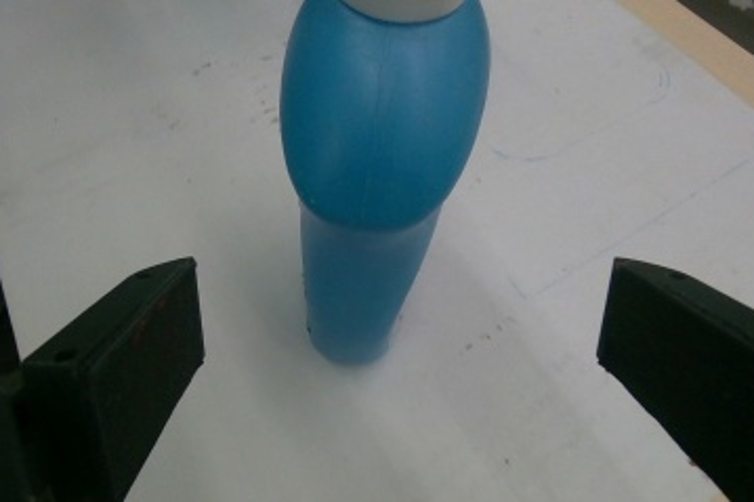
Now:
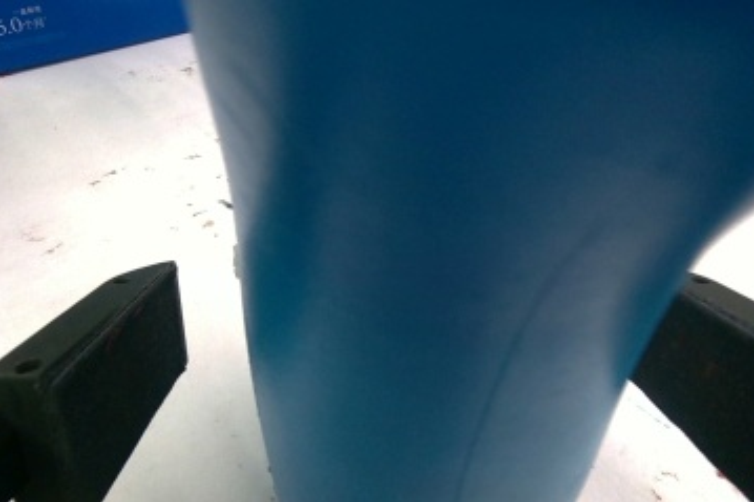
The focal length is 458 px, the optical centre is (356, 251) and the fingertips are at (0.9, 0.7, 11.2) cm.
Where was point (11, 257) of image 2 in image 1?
[146, 128]
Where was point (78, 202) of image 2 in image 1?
[186, 88]
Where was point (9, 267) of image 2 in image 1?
[147, 135]
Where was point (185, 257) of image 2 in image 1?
[256, 151]
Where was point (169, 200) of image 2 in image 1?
[249, 96]
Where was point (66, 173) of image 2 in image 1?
[175, 61]
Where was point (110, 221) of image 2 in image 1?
[209, 108]
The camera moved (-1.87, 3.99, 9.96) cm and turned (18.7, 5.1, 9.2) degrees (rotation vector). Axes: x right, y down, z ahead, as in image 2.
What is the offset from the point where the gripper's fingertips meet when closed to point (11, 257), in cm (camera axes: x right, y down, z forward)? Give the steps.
In image 1: (146, 128)
Lens distortion: small
Without the rotation = (146, 128) rotated by (-18.7, -5.1, -9.2) degrees = (94, 317)
Parallax in x = 94 - 11 = 83 px
Pixels from centre = 94 - 356 = -262 px
Depth = (focal length × move right - pixels from centre × move ahead) / parallax = (458 × (-1.87) - (-262) × 9.96) / 83 = (-856.46 - (-2609.52)) / 83 = 1753.06 / 83 = 21.1 cm
Right of the camera ≈ -16.1 cm
Down from the camera ≈ 0.3 cm
From the fingertips = (right, down, depth) - fingertips = (-16.1, 0.3, 21.1) - (0.9, 0.7, 11.2) = (-17.0, -0.4, 9.9) cm
Between the fingers? no
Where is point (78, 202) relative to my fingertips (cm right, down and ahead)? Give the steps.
In image 1: (186, 88)
Lens distortion: small
Without the rotation = (186, 88) rotated by (-18.7, -5.1, -9.2) degrees = (136, 272)
Parallax in y = 272 - 202 = 70 px
Pixels from centre = 272 - 251 = 21 px
Depth = (focal length × move down - pixels from centre × move ahead) / parallax = (458 × 3.99 - 21 × 9.96) / 70 = (1827.42 - 209.16) / 70 = 1618.26 / 70 = 23.1 cm
Right of the camera = (x - centre x) × depth / focal length = (78 - 356) × 23.1 / 458 = -14.0 cm
Down from the camera = (y - centre y) × depth / focal length = (202 - 251) × 23.1 / 458 = -2.5 cm
From the fingertips = (right, down, depth) - fingertips = (-14.0, -2.5, 23.1) - (0.9, 0.7, 11.2) = (-14.9, -3.2, 11.9) cm
Between the fingers? no
